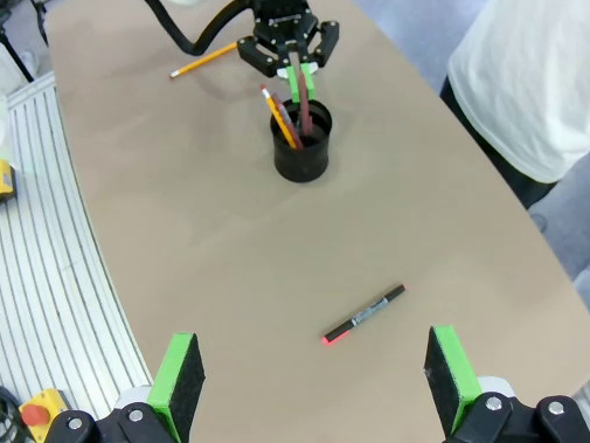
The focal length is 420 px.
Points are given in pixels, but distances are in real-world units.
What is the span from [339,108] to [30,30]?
7.964 ft

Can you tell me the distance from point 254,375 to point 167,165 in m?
0.343

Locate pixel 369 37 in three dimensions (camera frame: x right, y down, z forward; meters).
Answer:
(0.137, -0.340, 0.729)

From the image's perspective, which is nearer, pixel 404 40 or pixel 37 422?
pixel 37 422

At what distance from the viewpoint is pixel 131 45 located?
2.438 feet

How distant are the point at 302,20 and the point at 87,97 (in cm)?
44.7

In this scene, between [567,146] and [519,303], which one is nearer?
[519,303]

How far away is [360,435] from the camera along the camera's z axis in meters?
0.494

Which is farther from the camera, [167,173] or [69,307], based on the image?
[69,307]

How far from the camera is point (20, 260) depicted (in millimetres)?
733

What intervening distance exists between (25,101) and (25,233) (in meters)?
0.365

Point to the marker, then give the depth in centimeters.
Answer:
(365, 312), 54.4 centimeters

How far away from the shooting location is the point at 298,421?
1.654 ft

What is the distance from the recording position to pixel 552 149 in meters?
0.644

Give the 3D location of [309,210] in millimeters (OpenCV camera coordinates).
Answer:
(20, -15, 608)

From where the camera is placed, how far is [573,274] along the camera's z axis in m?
1.477

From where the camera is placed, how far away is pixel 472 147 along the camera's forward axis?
64.0cm

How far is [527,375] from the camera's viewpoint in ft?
1.669

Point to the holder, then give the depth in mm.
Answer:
(302, 144), 581 mm
